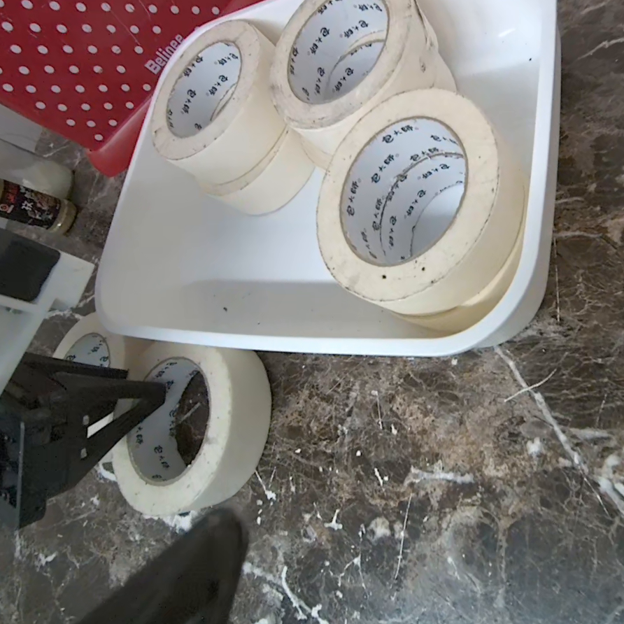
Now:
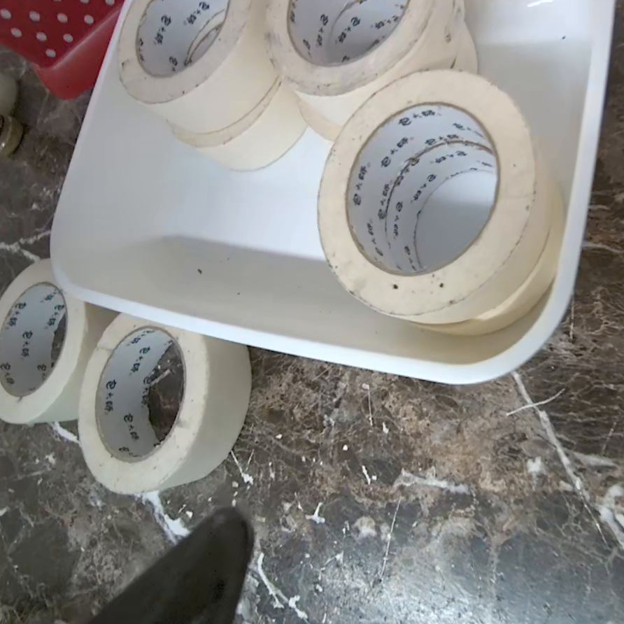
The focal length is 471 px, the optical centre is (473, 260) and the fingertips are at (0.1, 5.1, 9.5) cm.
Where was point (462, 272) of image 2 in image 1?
[440, 254]
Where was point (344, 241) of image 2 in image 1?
[339, 245]
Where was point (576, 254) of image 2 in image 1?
[542, 226]
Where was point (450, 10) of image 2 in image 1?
[423, 44]
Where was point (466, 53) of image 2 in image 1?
[443, 82]
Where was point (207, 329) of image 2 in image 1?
[223, 341]
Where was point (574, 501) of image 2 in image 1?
[574, 476]
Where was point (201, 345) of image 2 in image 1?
[222, 365]
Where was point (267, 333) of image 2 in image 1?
[276, 337]
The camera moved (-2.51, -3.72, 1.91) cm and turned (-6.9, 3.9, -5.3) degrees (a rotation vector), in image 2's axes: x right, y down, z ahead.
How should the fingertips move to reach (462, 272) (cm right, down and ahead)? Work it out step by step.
In image 1: (440, 254)
Lens distortion: small
With the camera's turn undone = (440, 254) rotated by (6.9, -3.9, 5.3) degrees = (410, 192)
Disparity in y = 192 - 272 = -80 px
Pixels from centre = 192 - 260 = -68 px
Depth = (focal length × move down - pixels from centre × move ahead) / disparity = (471 × (-3.72) - (-68) × 1.91) / (-80) = (-1752.12 - (-129.88)) / (-80) = -1622.24 / (-80) = 20.3 cm
Right of the camera = (x - centre x) × depth / focal length = (462 - 473) × 20.3 / 471 = -0.5 cm
Down from the camera = (y - centre y) × depth / focal length = (272 - 260) × 20.3 / 471 = 0.5 cm
Offset = (right, down, depth) - fingertips = (-0.5, 0.5, 20.3) - (0.1, 5.1, 9.5) = (-0.6, -4.6, 10.8) cm
Between the fingers? no
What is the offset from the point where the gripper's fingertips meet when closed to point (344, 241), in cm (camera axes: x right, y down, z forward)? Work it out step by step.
In image 1: (339, 245)
Lens distortion: small
With the camera's turn undone = (339, 245) rotated by (6.9, -3.9, 5.3) degrees = (306, 172)
Disparity in y = 172 - 241 = -69 px
Pixels from centre = 172 - 260 = -88 px
Depth = (focal length × move down - pixels from centre × move ahead) / disparity = (471 × (-3.72) - (-88) × 1.91) / (-69) = (-1752.12 - (-168.08)) / (-69) = -1584.04 / (-69) = 23.0 cm
Right of the camera = (x - centre x) × depth / focal length = (344 - 473) × 23.0 / 471 = -6.3 cm
Down from the camera = (y - centre y) × depth / focal length = (241 - 260) × 23.0 / 471 = -0.9 cm
Offset = (right, down, depth) - fingertips = (-6.3, -0.9, 23.0) - (0.1, 5.1, 9.5) = (-6.4, -6.0, 13.5) cm
Between the fingers? no
